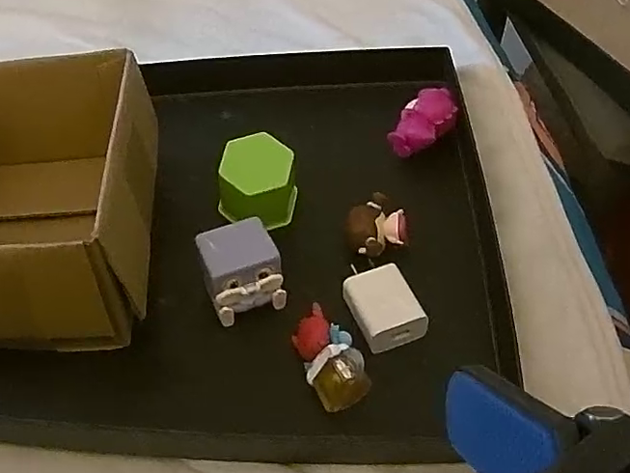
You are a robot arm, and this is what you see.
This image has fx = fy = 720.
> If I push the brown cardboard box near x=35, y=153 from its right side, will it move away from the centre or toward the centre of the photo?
away from the centre
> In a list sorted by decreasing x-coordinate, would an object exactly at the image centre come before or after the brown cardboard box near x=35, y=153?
before
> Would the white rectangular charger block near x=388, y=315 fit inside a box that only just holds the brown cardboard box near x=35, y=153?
yes
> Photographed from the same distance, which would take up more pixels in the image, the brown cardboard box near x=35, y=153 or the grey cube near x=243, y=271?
the brown cardboard box
